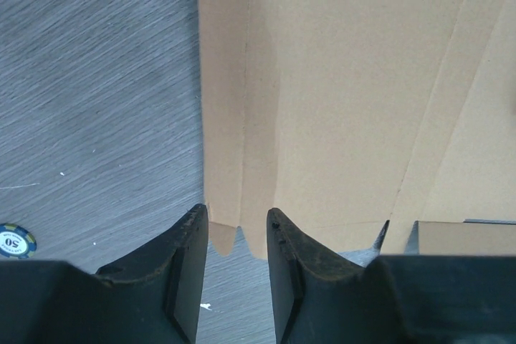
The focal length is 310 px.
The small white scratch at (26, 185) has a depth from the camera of 25.5 centimeters.
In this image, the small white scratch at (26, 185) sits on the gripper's left.
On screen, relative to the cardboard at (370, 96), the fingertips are lower.
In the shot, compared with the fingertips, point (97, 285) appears lower.
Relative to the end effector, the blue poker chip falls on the left.
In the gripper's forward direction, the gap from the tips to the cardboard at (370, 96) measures 9.7 centimeters.
